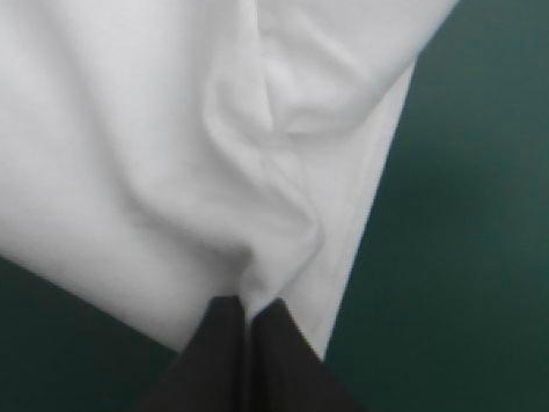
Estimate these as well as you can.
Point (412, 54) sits 13 cm from the camera.
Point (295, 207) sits 13 cm from the camera.
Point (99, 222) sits 13 cm from the camera.
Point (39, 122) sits 13 cm from the camera.
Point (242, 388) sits 11 cm from the camera.
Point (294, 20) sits 12 cm from the camera.
